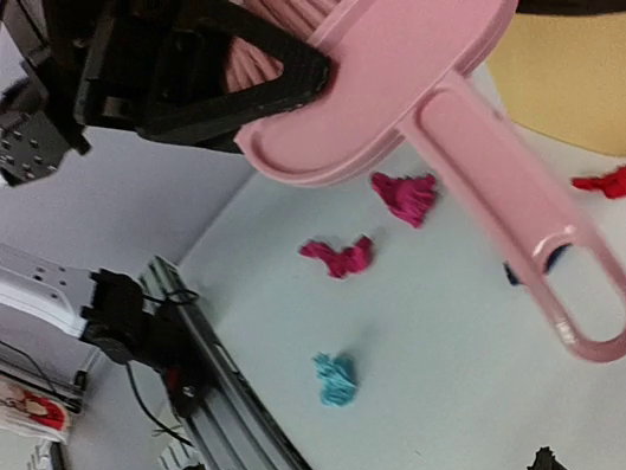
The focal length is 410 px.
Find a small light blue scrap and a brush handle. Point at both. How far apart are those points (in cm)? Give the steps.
Small light blue scrap: pixel (335, 369), depth ~ 36.0 cm
Brush handle: pixel (466, 141), depth ~ 9.6 cm
Gap across the image ~ 12.5 cm
Depth gap = 36.0 - 9.6 = 26.4 cm
Straight-line distance = sqrt(gap across the image**2 + depth gap**2) = sqrt(12.5**2 + 26.4**2) = 29.2 cm
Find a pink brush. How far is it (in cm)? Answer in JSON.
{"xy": [404, 53], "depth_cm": 10.3}
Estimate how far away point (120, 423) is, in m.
0.502
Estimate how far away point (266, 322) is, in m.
0.460
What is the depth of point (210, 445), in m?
0.402
